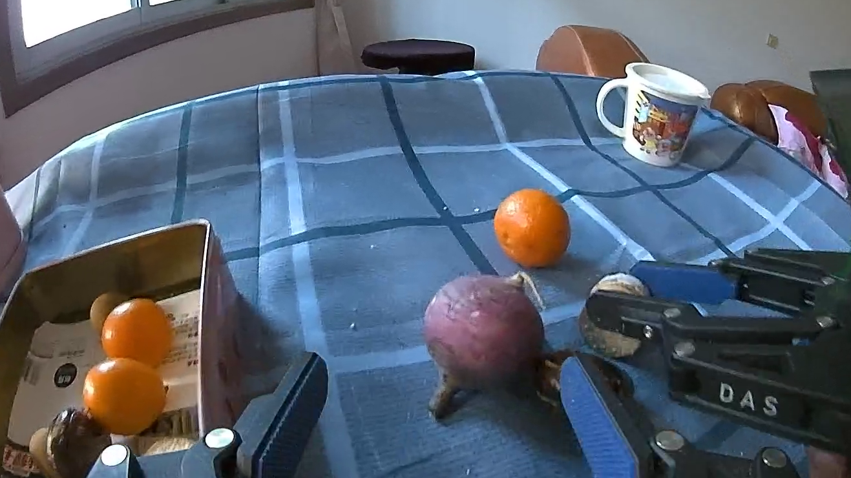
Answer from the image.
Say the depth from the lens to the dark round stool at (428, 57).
73.6 in

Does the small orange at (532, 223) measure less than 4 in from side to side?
yes

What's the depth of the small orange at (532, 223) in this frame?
8.6 in

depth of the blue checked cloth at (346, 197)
11.2 in

